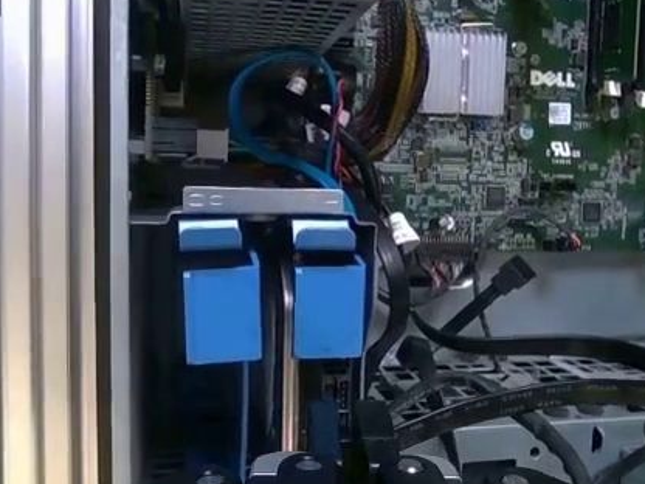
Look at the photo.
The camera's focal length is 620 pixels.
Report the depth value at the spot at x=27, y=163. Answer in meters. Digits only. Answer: 0.30
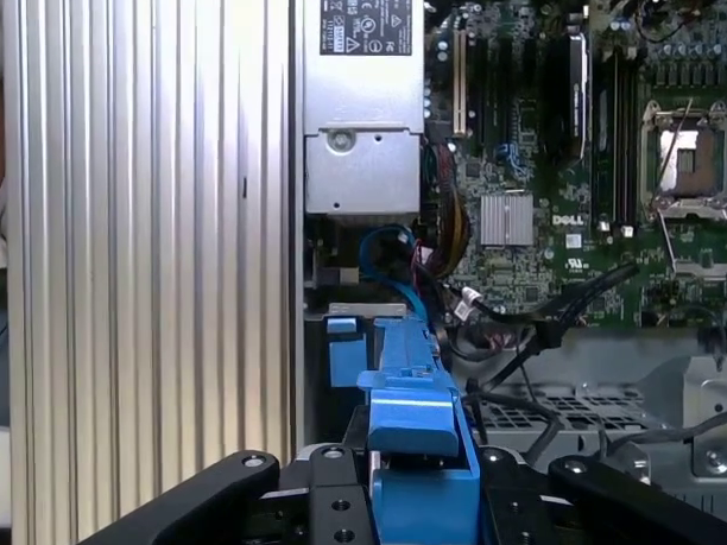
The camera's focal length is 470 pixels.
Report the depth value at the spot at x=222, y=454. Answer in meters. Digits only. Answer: 0.43
